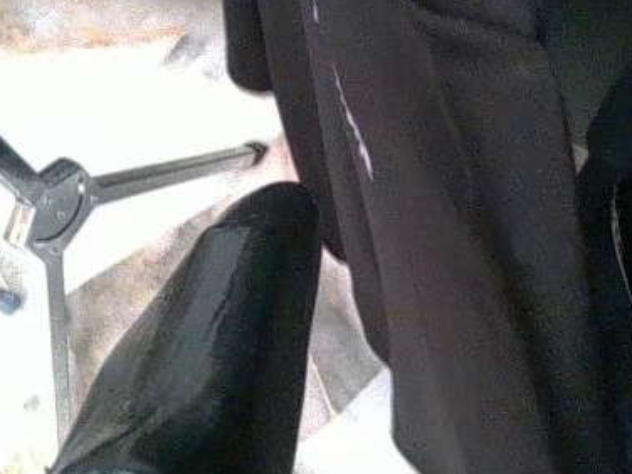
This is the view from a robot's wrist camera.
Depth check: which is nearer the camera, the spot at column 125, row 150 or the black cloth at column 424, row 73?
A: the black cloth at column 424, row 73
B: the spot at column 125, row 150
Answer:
A
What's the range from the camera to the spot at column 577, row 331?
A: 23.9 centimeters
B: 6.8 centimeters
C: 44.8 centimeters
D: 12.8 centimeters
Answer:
B
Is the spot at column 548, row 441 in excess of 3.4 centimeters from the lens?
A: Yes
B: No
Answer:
A
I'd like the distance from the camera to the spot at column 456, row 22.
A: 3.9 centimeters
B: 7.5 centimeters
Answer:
B
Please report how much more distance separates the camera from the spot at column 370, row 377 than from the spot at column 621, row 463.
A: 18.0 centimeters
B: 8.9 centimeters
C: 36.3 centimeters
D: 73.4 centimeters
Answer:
D
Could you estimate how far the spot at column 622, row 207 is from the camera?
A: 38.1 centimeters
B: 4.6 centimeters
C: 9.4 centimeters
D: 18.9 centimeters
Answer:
C
